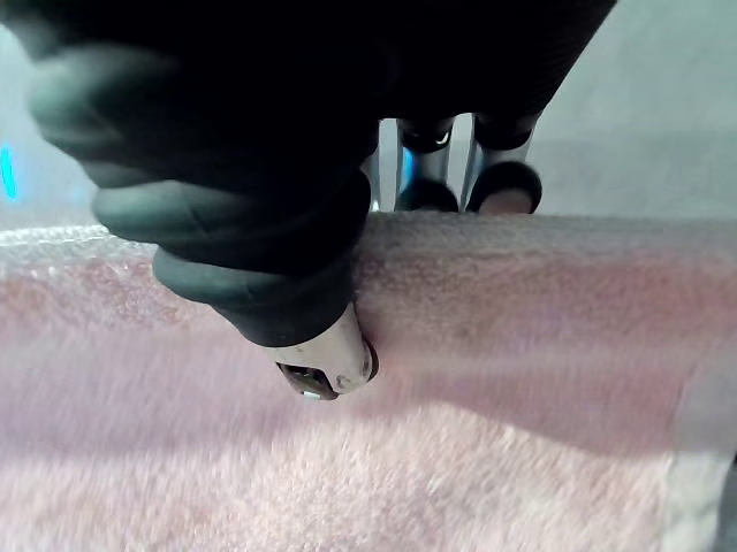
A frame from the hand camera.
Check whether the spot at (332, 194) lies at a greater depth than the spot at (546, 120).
nope
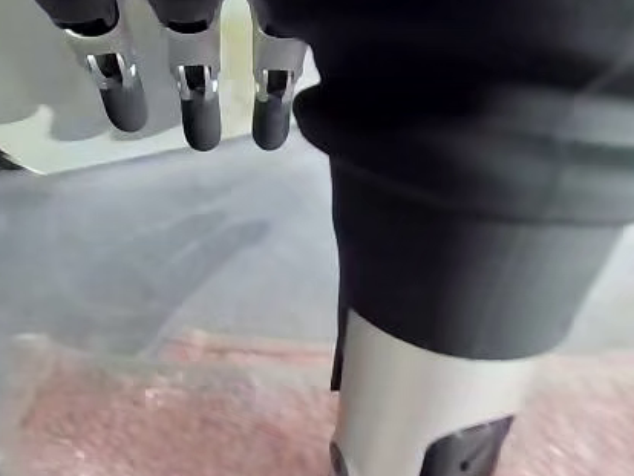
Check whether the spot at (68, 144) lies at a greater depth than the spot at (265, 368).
yep
